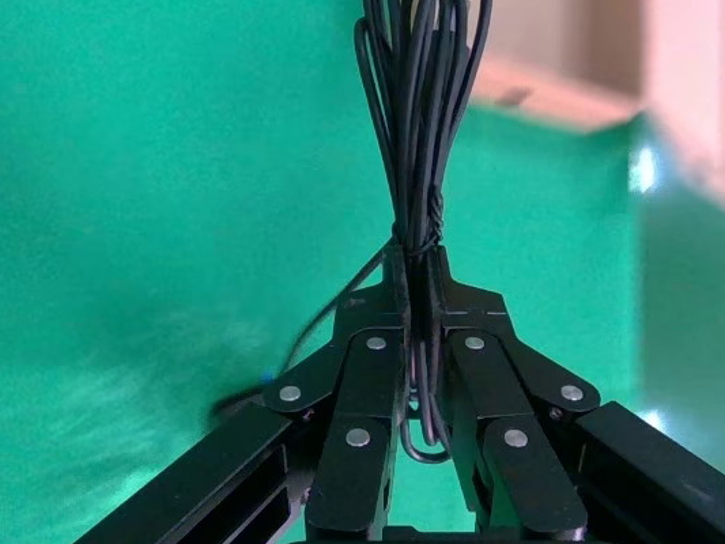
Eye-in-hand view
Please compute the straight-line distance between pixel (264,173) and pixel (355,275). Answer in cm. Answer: 8.3 centimetres
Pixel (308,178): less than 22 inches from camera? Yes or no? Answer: Yes
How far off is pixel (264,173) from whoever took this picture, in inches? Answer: 14.1 inches
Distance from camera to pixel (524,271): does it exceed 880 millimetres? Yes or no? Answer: No
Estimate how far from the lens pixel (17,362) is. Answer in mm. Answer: 305 millimetres
